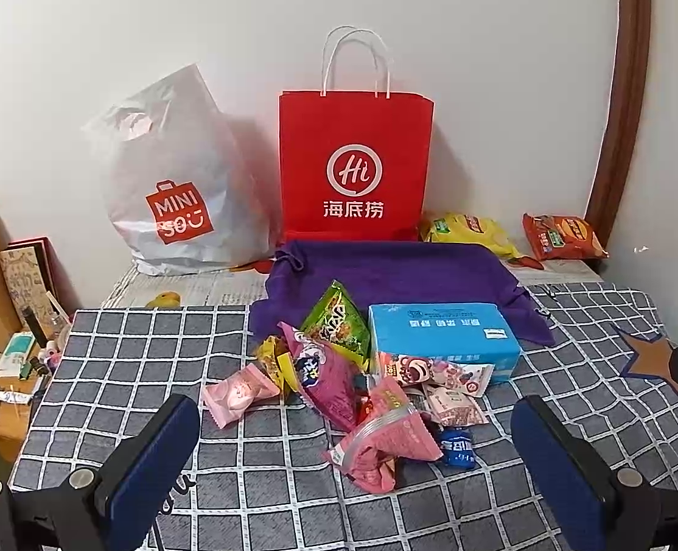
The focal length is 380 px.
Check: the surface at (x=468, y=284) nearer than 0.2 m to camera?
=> no
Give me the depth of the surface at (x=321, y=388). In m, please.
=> 0.318
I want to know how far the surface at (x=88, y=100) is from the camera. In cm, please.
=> 53.1
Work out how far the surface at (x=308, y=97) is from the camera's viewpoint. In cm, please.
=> 49.9
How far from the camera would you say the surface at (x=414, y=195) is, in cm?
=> 58.2
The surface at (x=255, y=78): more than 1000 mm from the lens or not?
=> no
